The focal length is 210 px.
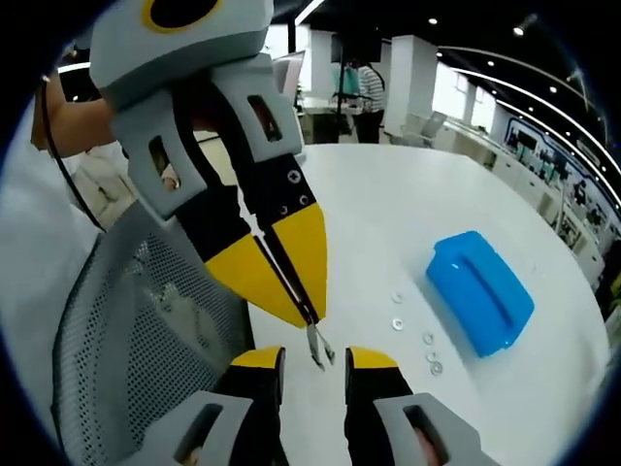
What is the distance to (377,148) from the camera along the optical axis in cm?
67.1

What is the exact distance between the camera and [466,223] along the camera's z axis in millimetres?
361

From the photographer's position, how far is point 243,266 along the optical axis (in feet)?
0.235

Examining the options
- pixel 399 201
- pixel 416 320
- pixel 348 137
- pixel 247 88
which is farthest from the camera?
pixel 348 137

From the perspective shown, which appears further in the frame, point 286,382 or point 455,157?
point 455,157

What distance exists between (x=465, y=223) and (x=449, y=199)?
0.100 metres

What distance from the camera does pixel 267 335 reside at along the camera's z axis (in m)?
0.205

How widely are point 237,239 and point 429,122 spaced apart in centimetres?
253.5

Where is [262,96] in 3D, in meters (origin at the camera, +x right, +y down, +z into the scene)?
(-0.021, -0.063, 0.066)

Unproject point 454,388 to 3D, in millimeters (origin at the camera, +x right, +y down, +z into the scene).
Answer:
(159, 157, 148)

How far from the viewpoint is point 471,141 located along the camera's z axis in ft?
7.125

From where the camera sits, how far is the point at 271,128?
7.3 centimetres

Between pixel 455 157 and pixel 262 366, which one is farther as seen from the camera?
pixel 455 157

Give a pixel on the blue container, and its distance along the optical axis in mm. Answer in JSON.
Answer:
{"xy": [480, 291], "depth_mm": 235}

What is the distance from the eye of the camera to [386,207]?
1.251ft

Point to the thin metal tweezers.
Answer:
(313,342)

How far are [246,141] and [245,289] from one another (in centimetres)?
5.6

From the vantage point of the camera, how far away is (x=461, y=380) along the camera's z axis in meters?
0.154

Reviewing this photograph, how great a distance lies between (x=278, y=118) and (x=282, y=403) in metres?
0.215
